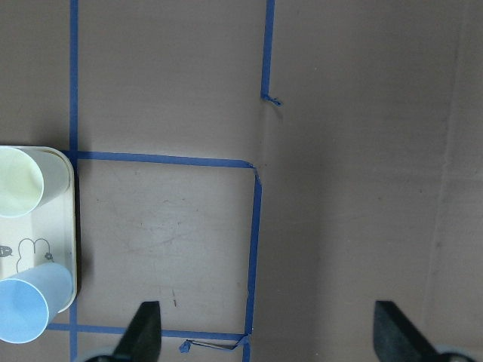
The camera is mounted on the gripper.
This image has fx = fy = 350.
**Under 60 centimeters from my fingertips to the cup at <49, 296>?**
yes

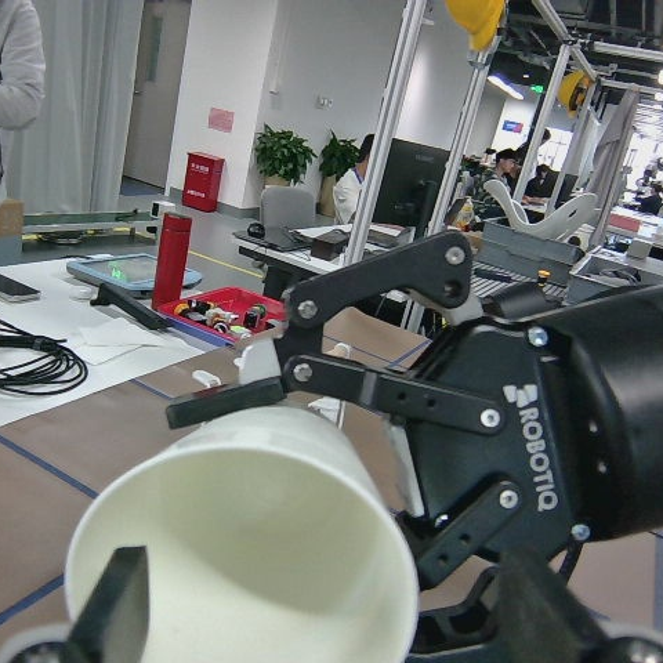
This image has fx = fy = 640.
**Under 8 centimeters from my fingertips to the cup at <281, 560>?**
yes

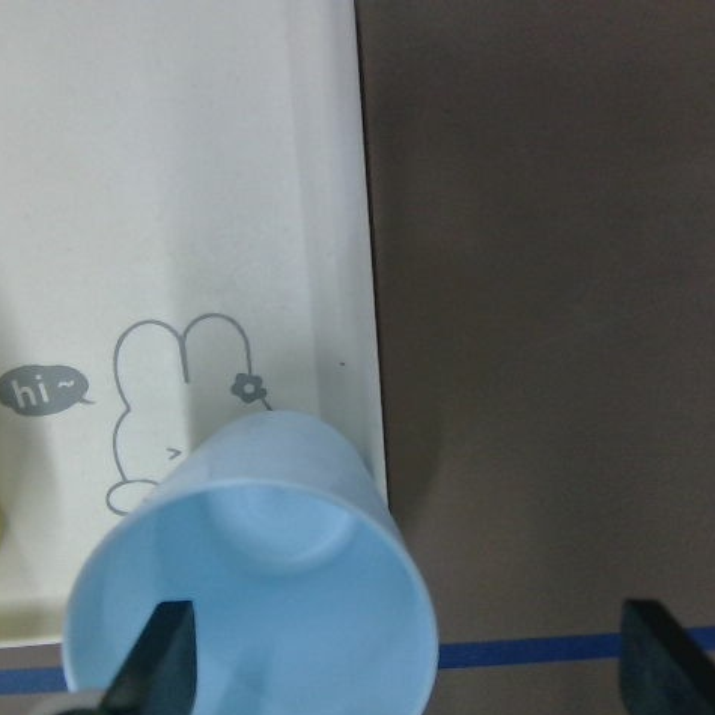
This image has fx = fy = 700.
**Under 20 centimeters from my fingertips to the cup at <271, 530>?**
yes

